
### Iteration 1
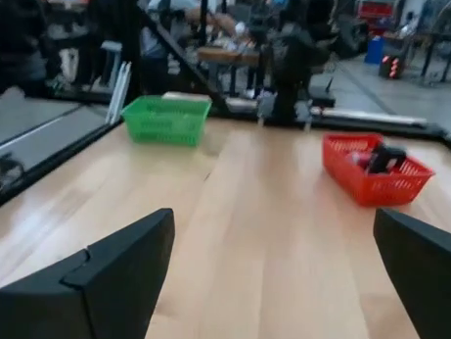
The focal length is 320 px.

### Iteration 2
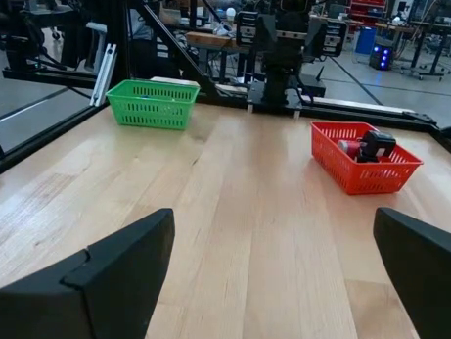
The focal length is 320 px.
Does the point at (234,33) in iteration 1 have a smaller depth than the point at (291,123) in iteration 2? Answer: No.
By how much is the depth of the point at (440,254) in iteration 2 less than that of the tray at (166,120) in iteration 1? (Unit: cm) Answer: 50.9 centimeters.
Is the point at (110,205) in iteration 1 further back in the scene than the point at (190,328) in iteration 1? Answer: Yes.
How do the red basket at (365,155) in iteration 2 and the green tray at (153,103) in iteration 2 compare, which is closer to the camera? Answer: The red basket.
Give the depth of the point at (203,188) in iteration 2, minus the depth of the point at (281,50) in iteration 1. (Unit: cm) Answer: -12.0 centimeters.
